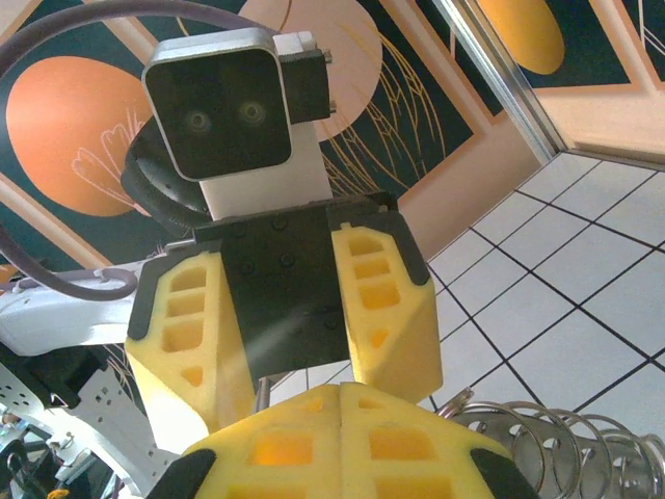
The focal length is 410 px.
Which is closer to the camera if you compare pixel (x=398, y=152) and pixel (x=410, y=334)? Answer: pixel (x=410, y=334)
depth check: pixel (x=148, y=25) vs pixel (x=201, y=383), which is farther Answer: pixel (x=148, y=25)
Range to pixel (x=217, y=410) (inches)? Answer: 3.7 inches
Pixel (x=416, y=454) is how far from pixel (x=201, y=383) (inches)? Answer: 2.1 inches
Along the viewing direction, how far away is pixel (x=416, y=454) (inches)? Answer: 2.8 inches
How far from the camera would you say pixel (x=238, y=253) is (inches)? Answer: 6.2 inches
Pixel (x=148, y=25) and pixel (x=398, y=152): distance (inches)? Answer: 18.0 inches
